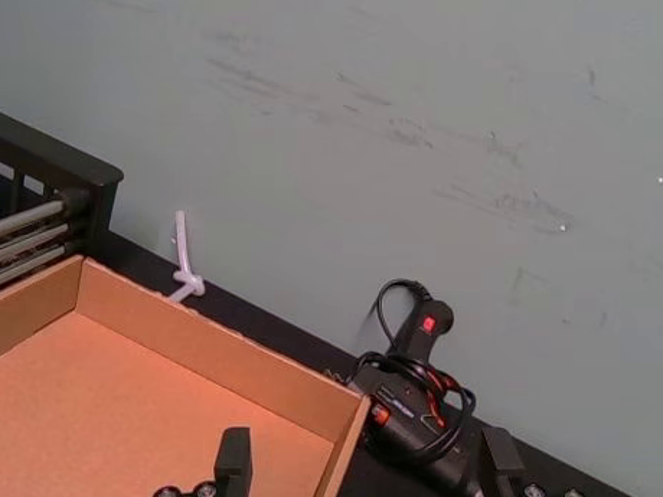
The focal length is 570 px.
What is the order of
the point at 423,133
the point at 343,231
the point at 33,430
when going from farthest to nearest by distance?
1. the point at 343,231
2. the point at 423,133
3. the point at 33,430

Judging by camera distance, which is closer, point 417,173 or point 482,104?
point 482,104

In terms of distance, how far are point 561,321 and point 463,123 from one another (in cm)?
15.0

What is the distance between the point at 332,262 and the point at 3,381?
0.22 meters

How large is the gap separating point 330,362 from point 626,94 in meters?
0.26

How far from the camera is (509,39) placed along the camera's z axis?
0.34 m

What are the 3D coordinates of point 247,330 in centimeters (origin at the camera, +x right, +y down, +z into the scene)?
(-6.1, 6.0, 40.9)

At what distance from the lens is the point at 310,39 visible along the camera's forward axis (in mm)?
378

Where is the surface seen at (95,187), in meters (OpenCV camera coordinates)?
(-0.139, -0.035, 0.339)

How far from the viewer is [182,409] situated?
0.32 meters

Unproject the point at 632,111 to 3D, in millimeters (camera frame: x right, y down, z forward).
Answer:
(176, -80, 329)

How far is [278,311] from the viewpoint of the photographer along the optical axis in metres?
0.45

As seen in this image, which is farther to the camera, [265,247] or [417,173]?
[265,247]

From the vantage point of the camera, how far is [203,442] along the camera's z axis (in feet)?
1.00

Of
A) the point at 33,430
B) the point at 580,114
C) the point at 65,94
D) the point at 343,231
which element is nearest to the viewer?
the point at 33,430

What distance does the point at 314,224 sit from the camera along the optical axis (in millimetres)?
415

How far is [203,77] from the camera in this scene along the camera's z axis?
1.347 ft

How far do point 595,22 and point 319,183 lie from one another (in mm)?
197

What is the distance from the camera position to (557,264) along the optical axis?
14.56 inches

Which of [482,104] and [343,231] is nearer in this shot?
[482,104]

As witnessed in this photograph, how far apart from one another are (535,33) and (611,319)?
0.19 metres

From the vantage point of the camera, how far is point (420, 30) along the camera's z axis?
0.35 meters

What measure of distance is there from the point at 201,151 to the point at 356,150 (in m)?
0.12
